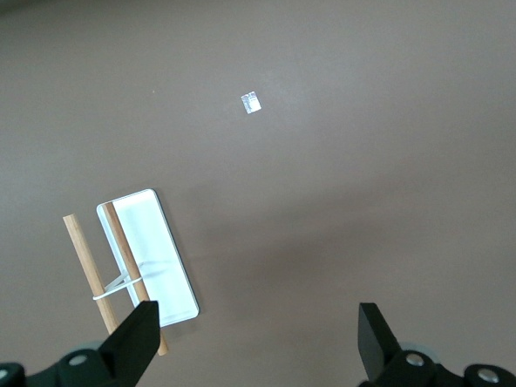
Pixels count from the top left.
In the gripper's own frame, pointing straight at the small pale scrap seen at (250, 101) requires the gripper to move up.
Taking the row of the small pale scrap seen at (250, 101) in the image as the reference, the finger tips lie below it.
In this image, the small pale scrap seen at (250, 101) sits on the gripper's left.
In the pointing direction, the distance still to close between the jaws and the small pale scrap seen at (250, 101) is 41 cm.
